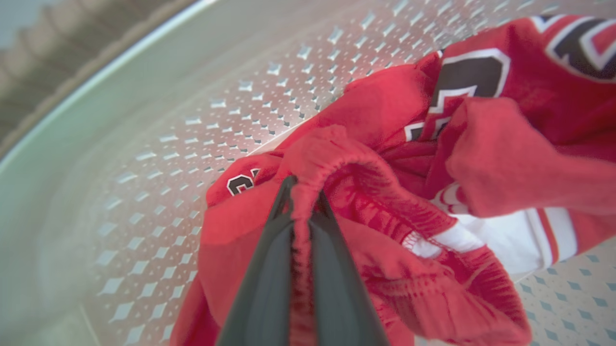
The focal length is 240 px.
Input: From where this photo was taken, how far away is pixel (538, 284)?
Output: It's 6.5 in away.
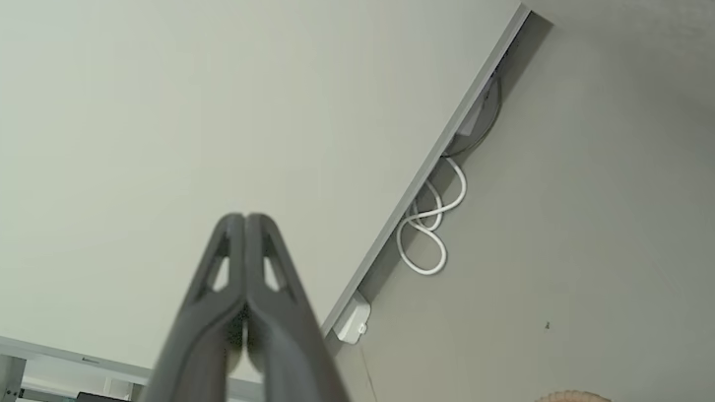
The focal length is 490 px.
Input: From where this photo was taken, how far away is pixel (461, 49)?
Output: It's 29.6 in away.
